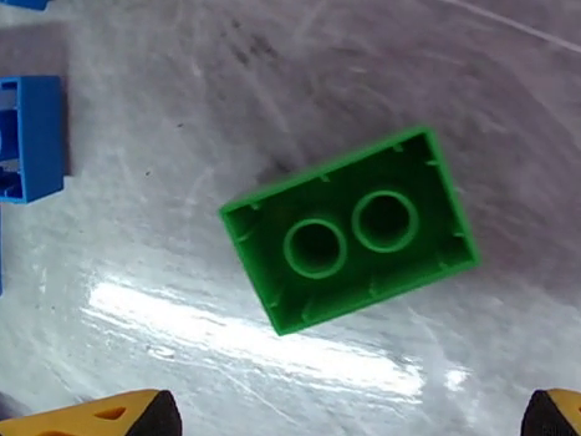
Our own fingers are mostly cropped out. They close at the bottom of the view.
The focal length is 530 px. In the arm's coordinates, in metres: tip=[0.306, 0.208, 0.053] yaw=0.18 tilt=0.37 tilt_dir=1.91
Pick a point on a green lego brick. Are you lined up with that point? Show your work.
Green lego brick: at (370, 226)
Spot straight below the gripper: (366, 325)
Gap right in the picture ≈ 0.002 m
Gap up in the picture ≈ 0.032 m
Picture right, in the arm's axes = (cos(yaw), sin(yaw)) = (cos(0.18), sin(0.18)) = (0.984, 0.179)
Picture up, in the arm's axes = (-sin(yaw), cos(yaw)) = (-0.179, 0.984)
Move = gap right * picture right + gap up * picture up = 0.002 * (0.984, 0.179) + 0.032 * (-0.179, 0.984) = (-0.004, 0.032) m
New position = tip + move = (0.306, 0.208) + (-0.004, 0.032) = (0.302, 0.240) m
Distance to move = sqrt((-0.004)^2 + 0.032^2) = 0.032 m
Lined up (within 0.02 m)? 0.032 >= 0.02, so no
